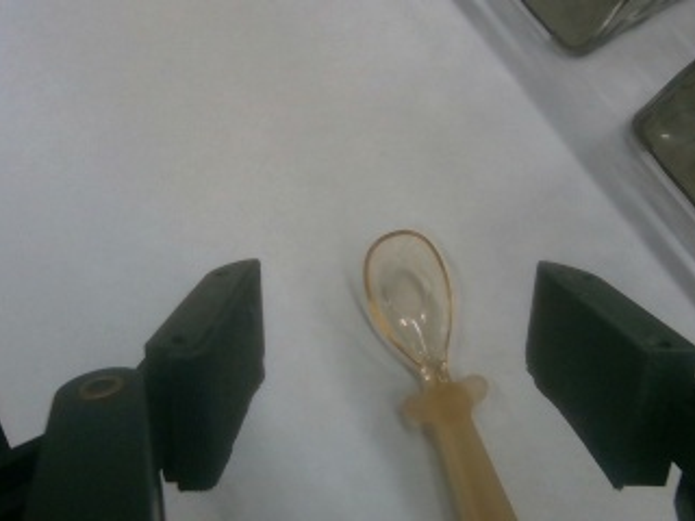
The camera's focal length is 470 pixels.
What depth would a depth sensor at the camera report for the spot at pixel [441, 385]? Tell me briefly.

15.0 centimeters.

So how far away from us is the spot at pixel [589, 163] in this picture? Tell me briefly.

Approximately 17.8 centimeters.

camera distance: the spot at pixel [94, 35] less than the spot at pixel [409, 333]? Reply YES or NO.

NO

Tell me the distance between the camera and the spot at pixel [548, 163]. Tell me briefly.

17.8 centimeters from the camera.

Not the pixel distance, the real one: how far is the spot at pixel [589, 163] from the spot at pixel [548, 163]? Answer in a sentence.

That's roughly 1.6 centimeters.

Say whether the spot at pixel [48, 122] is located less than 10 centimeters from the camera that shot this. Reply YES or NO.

NO

